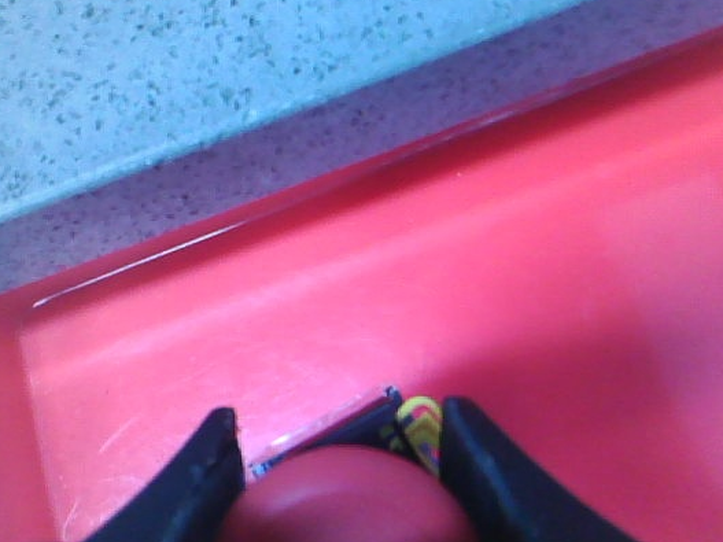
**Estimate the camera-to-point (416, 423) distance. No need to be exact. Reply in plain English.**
It's about 15 cm away.

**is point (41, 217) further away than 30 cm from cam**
No.

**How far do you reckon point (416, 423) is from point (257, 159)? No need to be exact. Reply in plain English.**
About 7 cm.

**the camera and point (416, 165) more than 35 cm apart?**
No.

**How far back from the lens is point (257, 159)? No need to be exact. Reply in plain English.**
Looks like 17 cm.

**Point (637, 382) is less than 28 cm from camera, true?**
Yes.

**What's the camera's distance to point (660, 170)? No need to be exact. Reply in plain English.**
Roughly 22 cm from the viewpoint.

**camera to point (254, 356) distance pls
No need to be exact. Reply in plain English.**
Around 22 cm.

